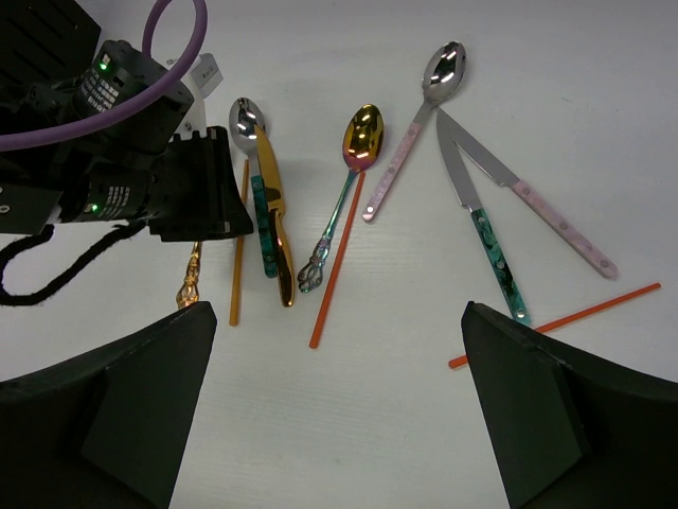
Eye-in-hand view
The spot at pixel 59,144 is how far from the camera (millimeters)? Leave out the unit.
223

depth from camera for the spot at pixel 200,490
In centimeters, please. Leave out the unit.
38.6

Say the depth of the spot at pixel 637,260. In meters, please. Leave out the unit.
0.355

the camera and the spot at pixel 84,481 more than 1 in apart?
yes

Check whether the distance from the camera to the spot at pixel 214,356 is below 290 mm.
no

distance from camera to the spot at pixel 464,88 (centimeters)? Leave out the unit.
43.8

